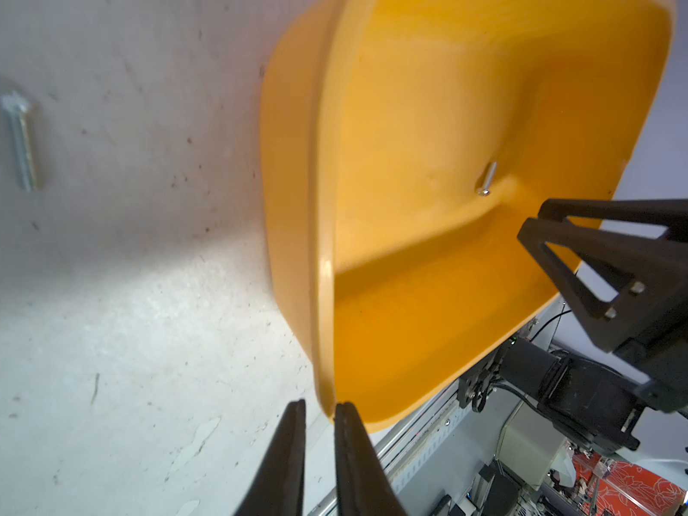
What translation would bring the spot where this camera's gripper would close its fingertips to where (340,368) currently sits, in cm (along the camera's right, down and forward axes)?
(0.4, 0.2, 5.1)

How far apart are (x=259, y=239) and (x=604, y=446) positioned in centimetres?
41.9

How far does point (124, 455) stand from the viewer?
125 mm

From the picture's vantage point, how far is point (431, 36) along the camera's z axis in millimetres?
143

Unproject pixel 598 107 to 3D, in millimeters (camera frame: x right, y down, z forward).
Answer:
(168, -94, 203)

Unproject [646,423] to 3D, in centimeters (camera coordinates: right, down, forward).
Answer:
(31.2, 16.1, 32.5)

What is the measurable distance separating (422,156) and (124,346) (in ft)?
0.562

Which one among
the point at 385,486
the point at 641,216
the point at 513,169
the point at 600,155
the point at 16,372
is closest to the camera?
the point at 385,486

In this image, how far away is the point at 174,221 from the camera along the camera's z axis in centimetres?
10.5

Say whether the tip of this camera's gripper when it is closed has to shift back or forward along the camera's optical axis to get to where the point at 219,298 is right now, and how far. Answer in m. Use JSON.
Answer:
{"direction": "forward", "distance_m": 0.033}

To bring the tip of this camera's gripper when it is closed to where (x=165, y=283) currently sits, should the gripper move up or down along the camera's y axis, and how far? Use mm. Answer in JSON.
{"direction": "up", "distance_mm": 40}

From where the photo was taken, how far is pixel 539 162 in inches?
9.19

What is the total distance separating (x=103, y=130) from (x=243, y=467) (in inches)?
7.38

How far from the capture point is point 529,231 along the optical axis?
0.194 m

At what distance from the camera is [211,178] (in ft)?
0.354

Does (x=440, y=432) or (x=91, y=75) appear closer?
(x=91, y=75)

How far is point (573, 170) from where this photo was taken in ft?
0.723

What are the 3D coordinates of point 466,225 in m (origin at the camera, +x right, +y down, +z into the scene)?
(0.093, -0.024, 0.228)

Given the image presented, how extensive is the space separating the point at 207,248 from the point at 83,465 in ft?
0.328

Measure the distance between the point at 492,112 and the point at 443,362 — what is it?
0.511 feet

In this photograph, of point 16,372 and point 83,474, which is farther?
point 83,474

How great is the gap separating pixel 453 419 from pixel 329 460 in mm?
261

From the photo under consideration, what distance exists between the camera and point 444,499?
586mm

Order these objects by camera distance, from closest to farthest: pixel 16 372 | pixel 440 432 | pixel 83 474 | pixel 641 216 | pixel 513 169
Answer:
pixel 16 372 < pixel 83 474 < pixel 641 216 < pixel 513 169 < pixel 440 432

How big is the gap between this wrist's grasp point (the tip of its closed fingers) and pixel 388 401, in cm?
5.6

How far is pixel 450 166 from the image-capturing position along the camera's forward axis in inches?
7.56

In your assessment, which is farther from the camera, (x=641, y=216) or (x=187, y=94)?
(x=641, y=216)
